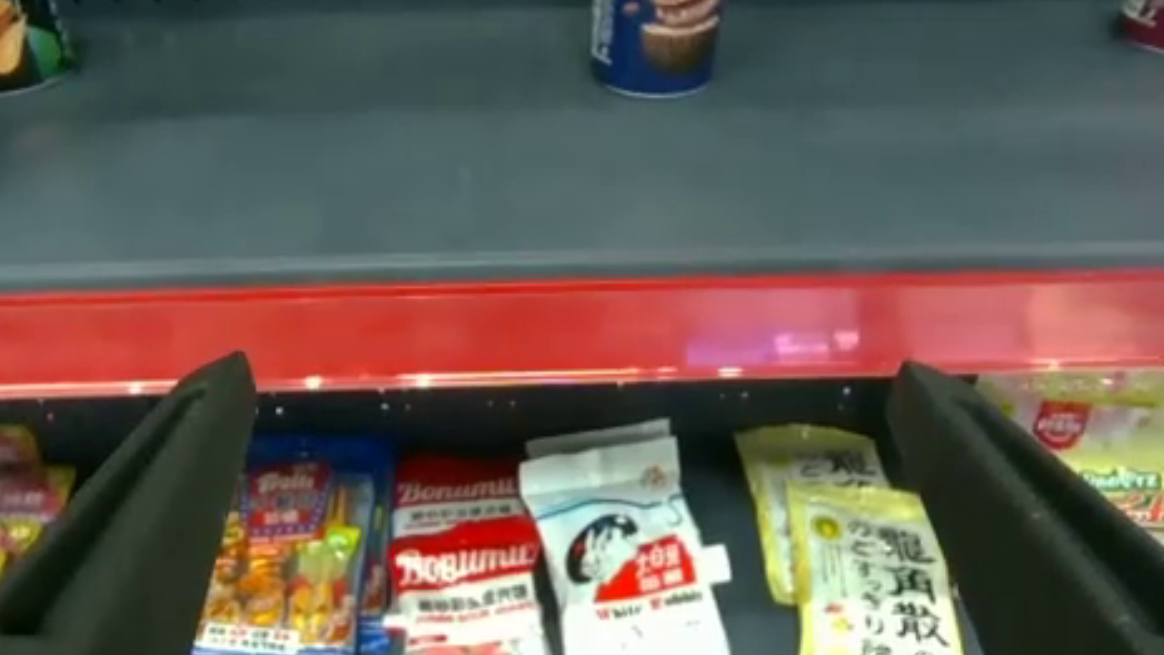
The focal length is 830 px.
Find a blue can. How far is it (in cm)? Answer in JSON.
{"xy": [635, 3], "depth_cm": 40.3}
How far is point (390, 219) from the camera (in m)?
0.34
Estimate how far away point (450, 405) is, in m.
0.77
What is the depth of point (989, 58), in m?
0.47
